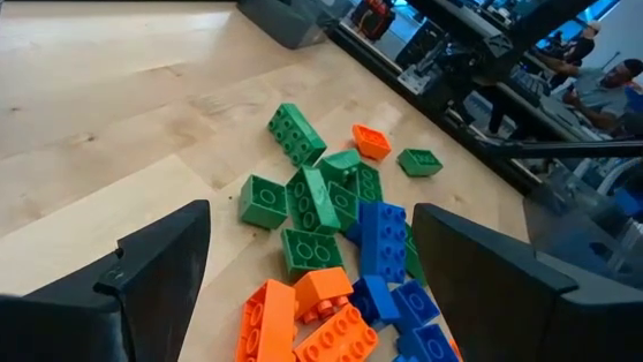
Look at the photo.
Would the small blue block at column 418, row 310 be close enough for the gripper fingertips to reach if they can move at most 0.17 meters in a straight line? Answer in JSON.
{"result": false}

hey, in this photo is the small blue block at column 418, row 310 on the left or right side of the orange block at column 267, row 333? Answer in JSON.
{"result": "right"}

If the robot picked up the orange block at column 267, row 333 and carried it to the small blue block at column 418, row 310, would that object end up farther from the camera or closer to it than where it started? Answer in JSON.
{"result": "farther"}

